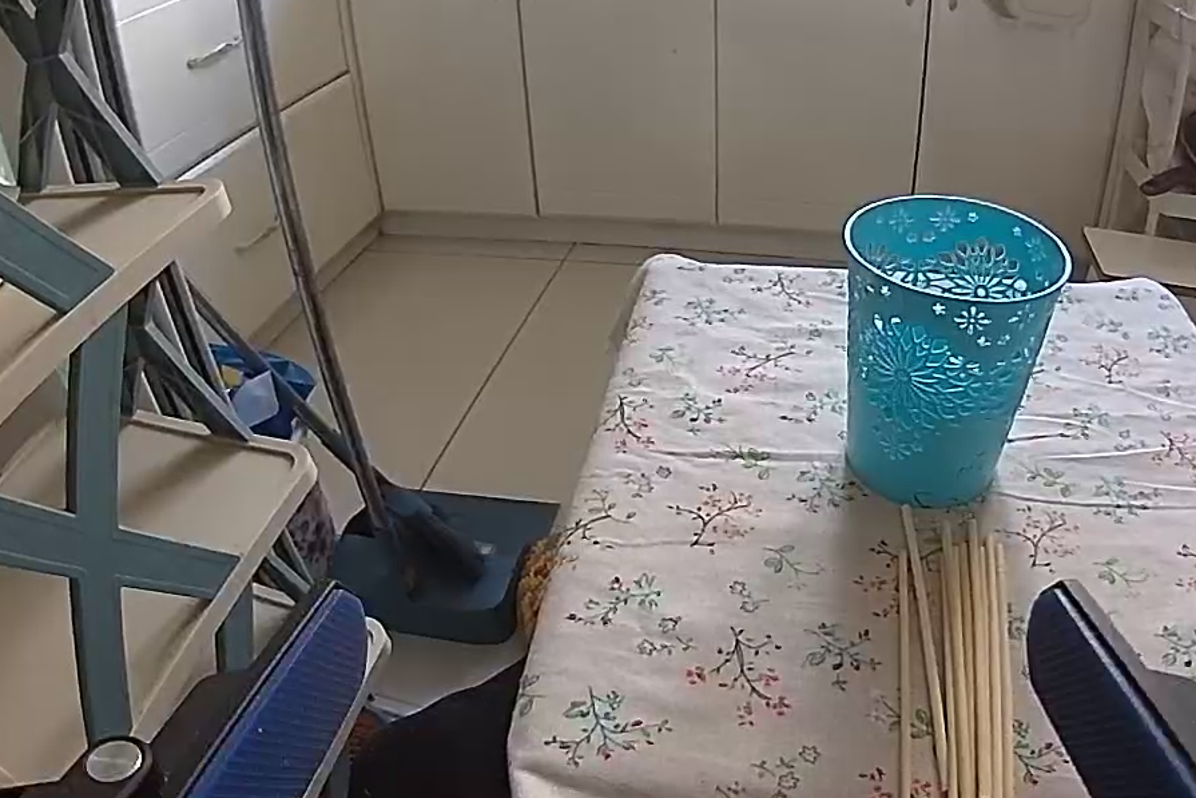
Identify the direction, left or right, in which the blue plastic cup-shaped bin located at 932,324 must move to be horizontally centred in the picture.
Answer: left
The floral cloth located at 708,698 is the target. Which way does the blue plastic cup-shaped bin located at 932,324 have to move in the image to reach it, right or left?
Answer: left
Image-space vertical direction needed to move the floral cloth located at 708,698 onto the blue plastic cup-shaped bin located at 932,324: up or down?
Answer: up
